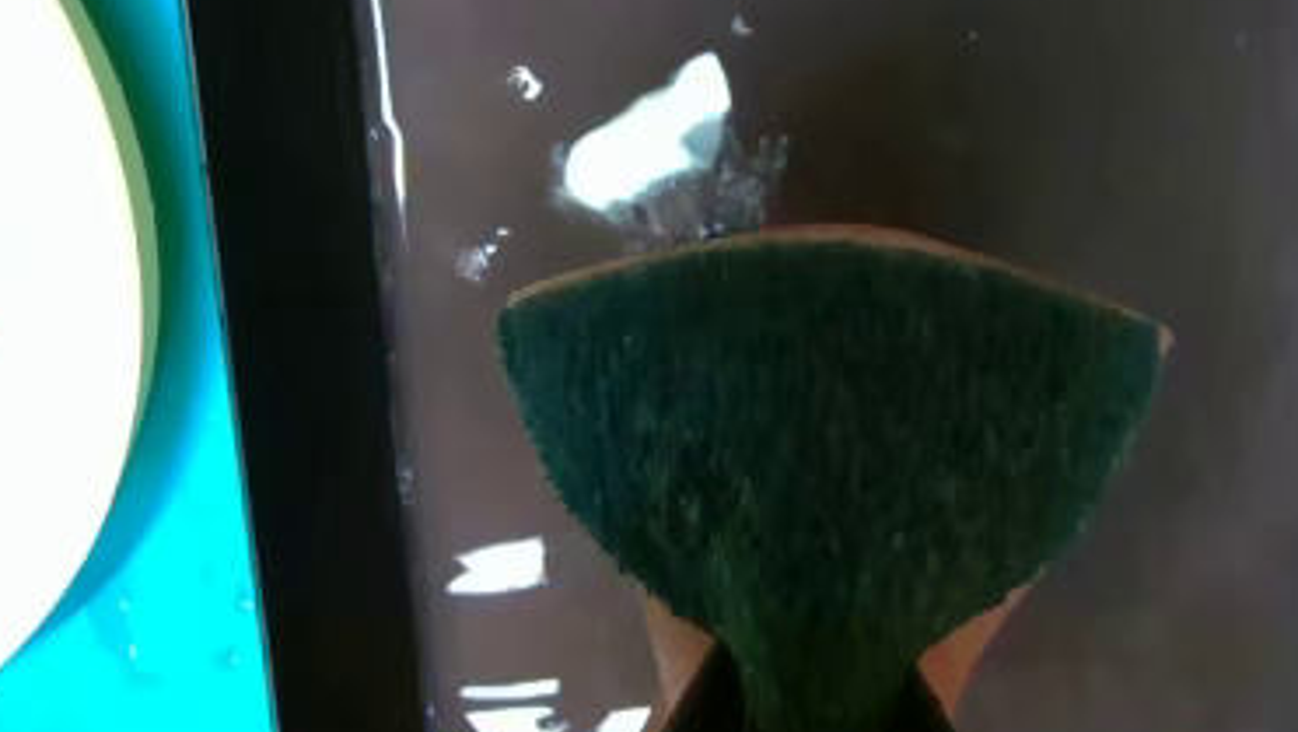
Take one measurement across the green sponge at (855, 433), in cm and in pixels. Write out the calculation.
Actual size ≈ 3.7 cm
Edges: (675, 253), (1009, 588)
Size in pixels = √((1009 - 675)² + (588 - 253)²) = 473 px
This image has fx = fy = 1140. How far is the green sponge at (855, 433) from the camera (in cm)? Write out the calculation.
Distance = focal length × actual size / size in pixels = 1140 × 3.7 / 473 = 8.9 cm
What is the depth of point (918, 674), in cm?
8.5
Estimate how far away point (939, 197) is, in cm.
18.4
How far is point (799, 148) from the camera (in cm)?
18.3
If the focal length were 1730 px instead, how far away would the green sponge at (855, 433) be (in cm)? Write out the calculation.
Distance = focal length × actual size / size in pixels = 1730 × 3.7 / 473 = 13.5 cm
